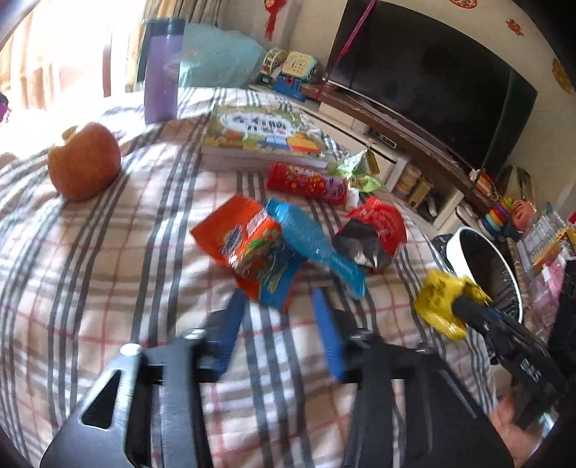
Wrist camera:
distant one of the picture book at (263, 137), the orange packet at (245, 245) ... picture book
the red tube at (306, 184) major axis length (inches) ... 3.6
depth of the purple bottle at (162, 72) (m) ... 0.239
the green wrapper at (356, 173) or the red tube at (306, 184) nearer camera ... red tube
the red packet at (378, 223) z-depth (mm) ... 173
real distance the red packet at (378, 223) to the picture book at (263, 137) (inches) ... 7.6
